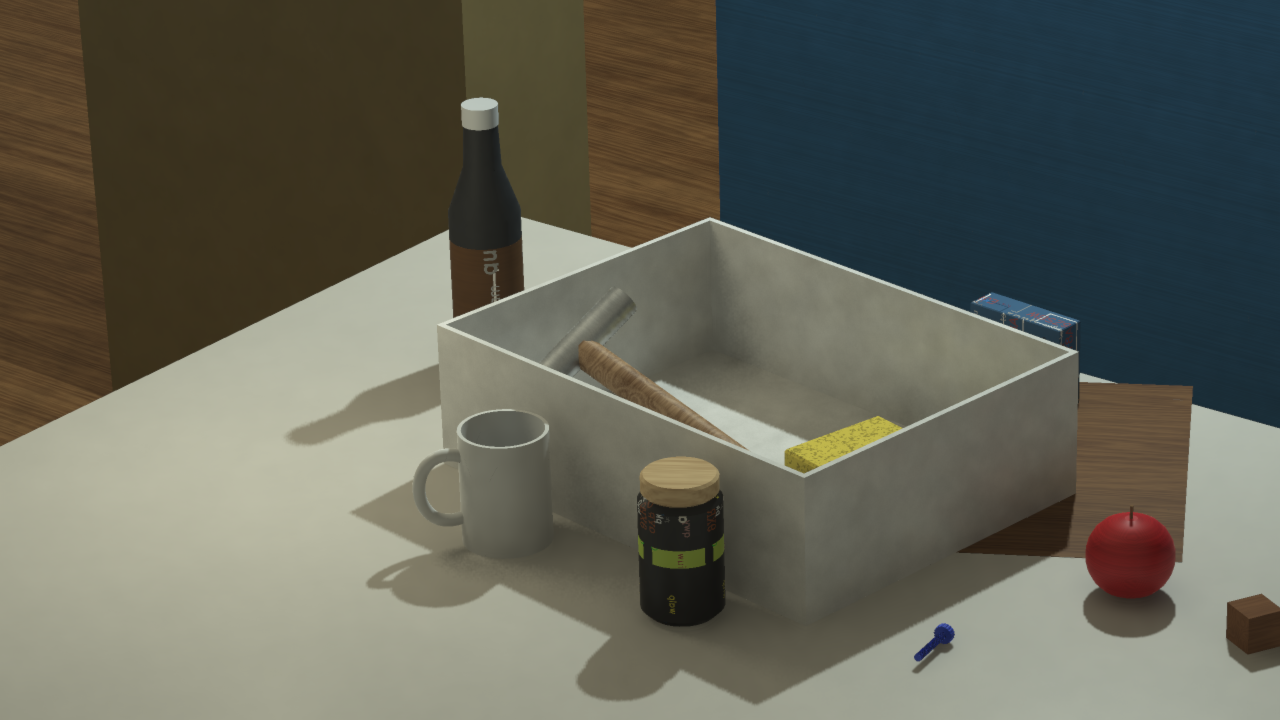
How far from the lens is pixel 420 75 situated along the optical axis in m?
4.580

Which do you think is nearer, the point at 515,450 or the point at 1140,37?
the point at 515,450

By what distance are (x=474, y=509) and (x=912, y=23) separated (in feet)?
3.040

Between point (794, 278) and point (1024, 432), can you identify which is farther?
point (794, 278)

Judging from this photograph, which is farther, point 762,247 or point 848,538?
point 762,247

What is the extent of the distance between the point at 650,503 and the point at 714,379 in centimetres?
43.0

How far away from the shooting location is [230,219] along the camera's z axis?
4866mm

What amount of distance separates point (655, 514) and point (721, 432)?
187mm

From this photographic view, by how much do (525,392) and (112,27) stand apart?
191.5cm

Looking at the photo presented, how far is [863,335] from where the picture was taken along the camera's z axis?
324.0cm

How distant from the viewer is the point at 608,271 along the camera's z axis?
10.717ft

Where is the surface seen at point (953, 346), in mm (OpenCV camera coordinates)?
(246, -11, 3167)

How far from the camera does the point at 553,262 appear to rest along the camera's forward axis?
3.572m

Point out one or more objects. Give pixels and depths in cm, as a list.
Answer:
- bottle (483, 217): 329.4 cm
- bolt (941, 636): 289.8 cm

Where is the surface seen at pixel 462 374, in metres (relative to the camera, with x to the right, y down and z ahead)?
(-0.139, 0.011, 3.150)

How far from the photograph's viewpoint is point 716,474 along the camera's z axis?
114.75 inches

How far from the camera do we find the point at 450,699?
9.357ft

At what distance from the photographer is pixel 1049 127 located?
12.180 feet
